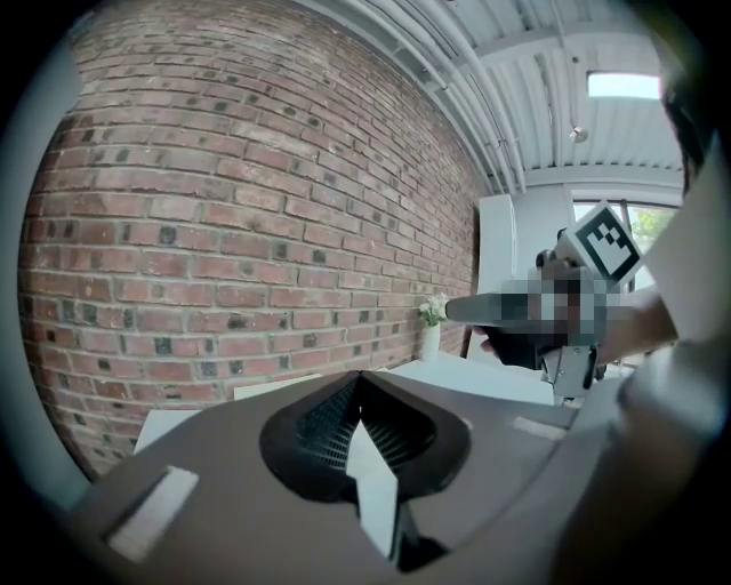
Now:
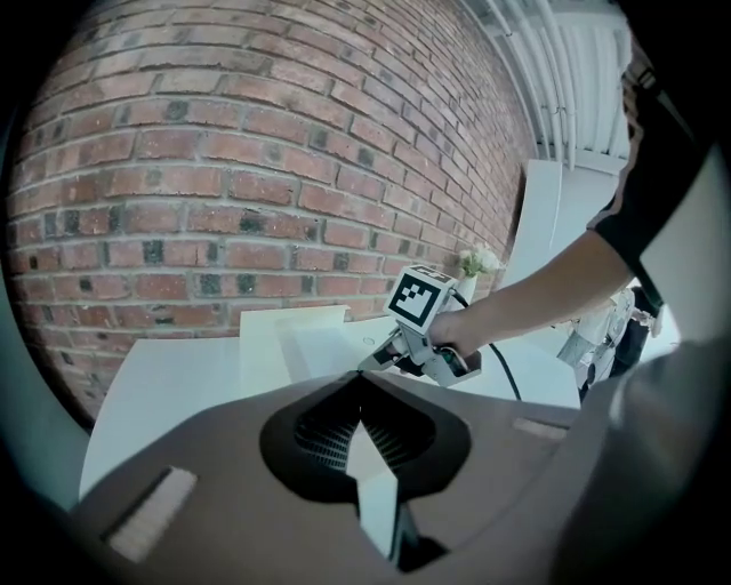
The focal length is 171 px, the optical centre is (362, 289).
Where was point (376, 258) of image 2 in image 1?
[339, 331]
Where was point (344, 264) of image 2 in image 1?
[312, 342]
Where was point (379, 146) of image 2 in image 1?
[329, 245]
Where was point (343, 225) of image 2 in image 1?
[307, 313]
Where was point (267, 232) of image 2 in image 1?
[249, 328]
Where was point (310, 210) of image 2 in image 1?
[279, 307]
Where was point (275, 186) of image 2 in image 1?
[251, 294]
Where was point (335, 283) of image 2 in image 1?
[307, 358]
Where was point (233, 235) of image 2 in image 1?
[224, 333]
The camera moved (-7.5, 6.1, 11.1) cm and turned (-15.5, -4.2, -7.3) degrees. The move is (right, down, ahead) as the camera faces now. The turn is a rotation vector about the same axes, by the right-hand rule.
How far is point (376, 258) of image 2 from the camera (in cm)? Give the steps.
Same point in image 1: (339, 331)
Lens distortion: small
Corrected for the turn = (339, 331) rotated by (15.5, 4.2, 7.3) degrees = (350, 282)
Disparity in x = 350 - 376 = -26 px
Pixels from centre = 350 - 362 = -12 px
Depth = (focal length * move right - pixels from centre * move ahead) / disparity = (171 * (-7.5) - (-12) * 11.1) / (-26) = (-1282.5 - (-133.2)) / (-26) = -1149.3 / (-26) = 44.2 cm
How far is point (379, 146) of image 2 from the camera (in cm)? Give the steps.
Same point in image 1: (329, 245)
Lens distortion: too large to triangulate
Depth ~ 32.5 cm
